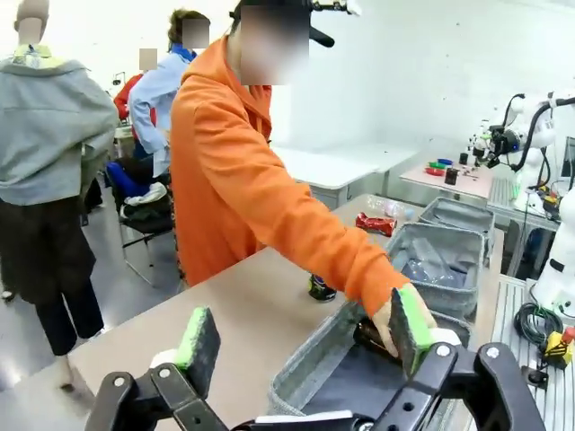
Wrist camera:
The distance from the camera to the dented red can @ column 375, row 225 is 38.0 in.
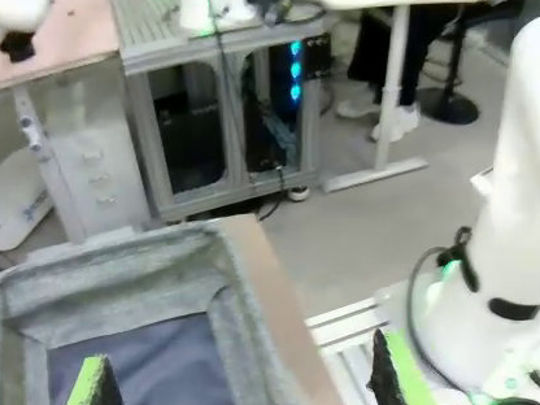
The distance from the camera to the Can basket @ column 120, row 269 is 15.8 in.
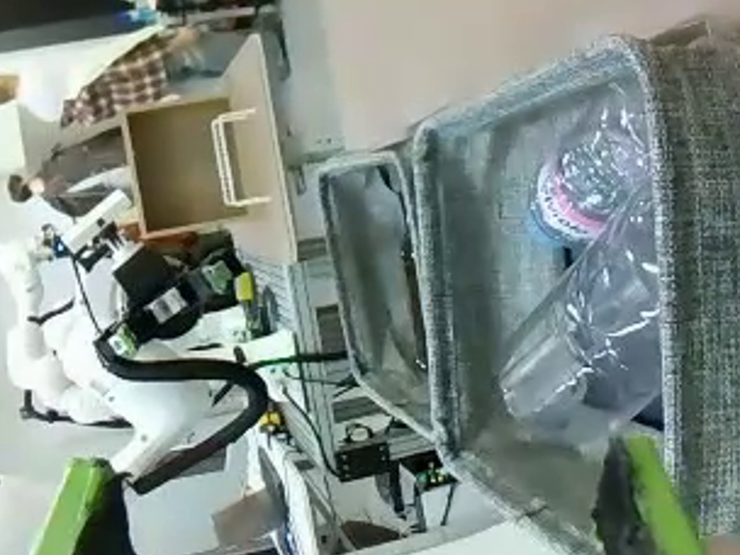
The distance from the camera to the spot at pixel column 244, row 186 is 89.8 in.
